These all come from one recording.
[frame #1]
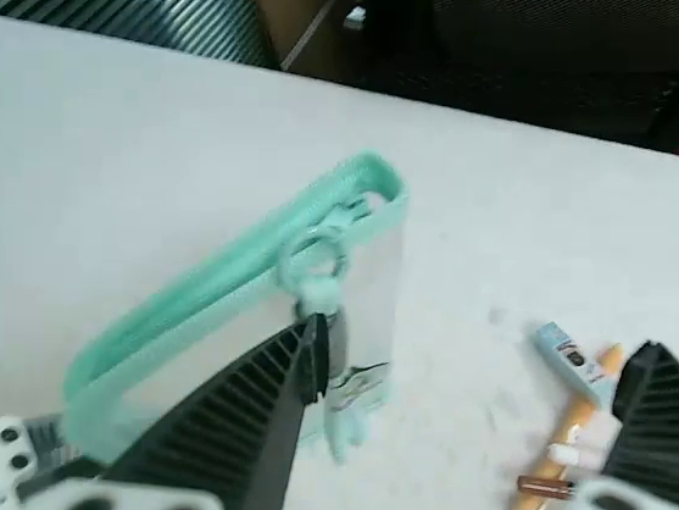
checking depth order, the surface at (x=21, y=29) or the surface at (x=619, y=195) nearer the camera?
The surface at (x=619, y=195).
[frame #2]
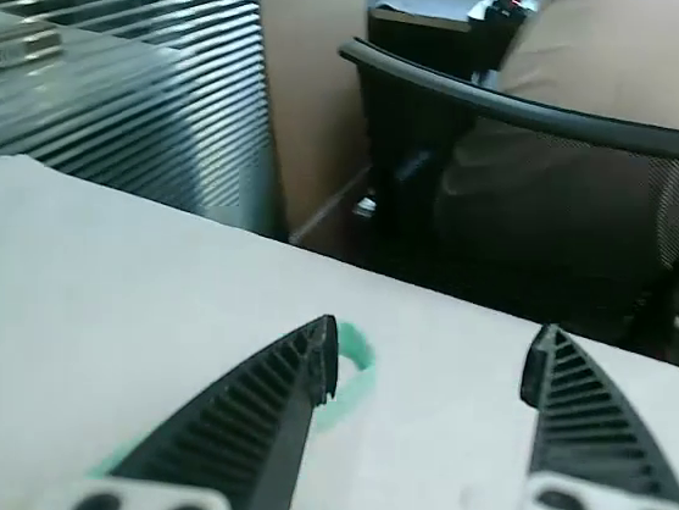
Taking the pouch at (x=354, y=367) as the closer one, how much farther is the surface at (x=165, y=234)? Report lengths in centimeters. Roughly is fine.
~14 centimetres.
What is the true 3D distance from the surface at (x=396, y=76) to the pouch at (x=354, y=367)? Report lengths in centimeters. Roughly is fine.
~29 centimetres.
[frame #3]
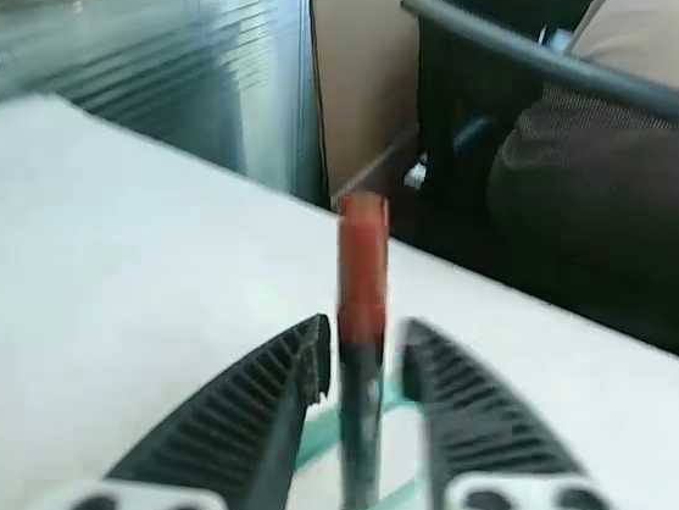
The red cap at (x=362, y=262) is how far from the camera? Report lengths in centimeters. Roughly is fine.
~12 centimetres.
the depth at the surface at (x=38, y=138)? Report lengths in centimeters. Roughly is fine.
~63 centimetres.
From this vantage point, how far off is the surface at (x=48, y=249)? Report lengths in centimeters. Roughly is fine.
~50 centimetres.
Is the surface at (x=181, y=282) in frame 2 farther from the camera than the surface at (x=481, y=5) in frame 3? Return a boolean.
False
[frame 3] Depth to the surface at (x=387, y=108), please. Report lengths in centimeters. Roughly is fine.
~135 centimetres.
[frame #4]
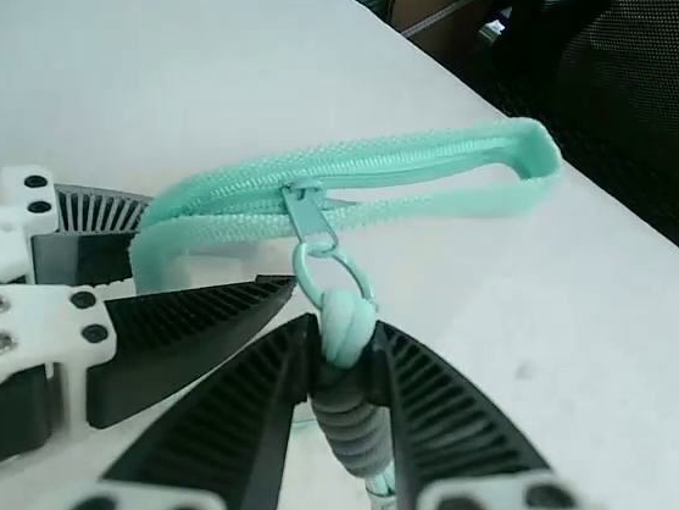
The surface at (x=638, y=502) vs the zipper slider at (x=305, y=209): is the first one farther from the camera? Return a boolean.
True
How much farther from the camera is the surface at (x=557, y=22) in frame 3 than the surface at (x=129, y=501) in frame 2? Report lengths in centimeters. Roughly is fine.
96 centimetres.
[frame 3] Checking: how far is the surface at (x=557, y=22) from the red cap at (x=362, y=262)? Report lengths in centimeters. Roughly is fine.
~109 centimetres.
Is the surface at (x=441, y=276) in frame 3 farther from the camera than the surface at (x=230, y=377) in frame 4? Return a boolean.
True
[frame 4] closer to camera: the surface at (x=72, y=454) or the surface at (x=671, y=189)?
The surface at (x=72, y=454).
